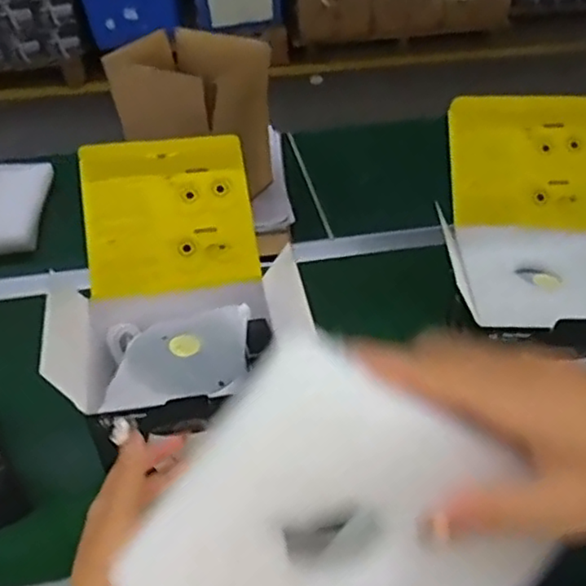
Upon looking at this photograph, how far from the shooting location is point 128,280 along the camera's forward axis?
2.134 ft

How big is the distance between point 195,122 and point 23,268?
29.6 cm

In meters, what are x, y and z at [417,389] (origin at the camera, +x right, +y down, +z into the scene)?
(0.053, 0.041, 0.272)

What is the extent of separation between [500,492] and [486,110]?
58.1 centimetres

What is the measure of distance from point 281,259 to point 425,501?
368 mm

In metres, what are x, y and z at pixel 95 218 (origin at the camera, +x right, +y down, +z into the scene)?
(-0.197, -0.074, 0.666)

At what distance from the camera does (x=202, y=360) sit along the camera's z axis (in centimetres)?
58.0

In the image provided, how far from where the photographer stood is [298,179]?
104.4 centimetres

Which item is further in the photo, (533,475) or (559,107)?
(559,107)

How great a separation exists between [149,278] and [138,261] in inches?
0.83

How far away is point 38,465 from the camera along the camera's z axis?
2.280 ft

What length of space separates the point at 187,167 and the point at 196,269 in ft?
0.371

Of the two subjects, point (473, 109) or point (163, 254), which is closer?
point (163, 254)

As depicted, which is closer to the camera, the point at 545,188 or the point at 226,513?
the point at 226,513

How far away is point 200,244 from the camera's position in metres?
0.670

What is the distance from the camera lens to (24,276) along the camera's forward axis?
857mm

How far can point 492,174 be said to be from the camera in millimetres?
736

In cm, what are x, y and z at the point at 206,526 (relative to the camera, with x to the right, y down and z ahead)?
(-3.7, 10.0, 27.3)

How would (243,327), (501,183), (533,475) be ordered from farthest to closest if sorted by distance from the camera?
1. (501,183)
2. (243,327)
3. (533,475)

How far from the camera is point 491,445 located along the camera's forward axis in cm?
26.6

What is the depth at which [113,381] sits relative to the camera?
1.932 ft

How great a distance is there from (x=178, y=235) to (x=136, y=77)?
30.4cm

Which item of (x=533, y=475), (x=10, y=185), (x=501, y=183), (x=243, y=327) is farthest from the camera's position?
(x=10, y=185)
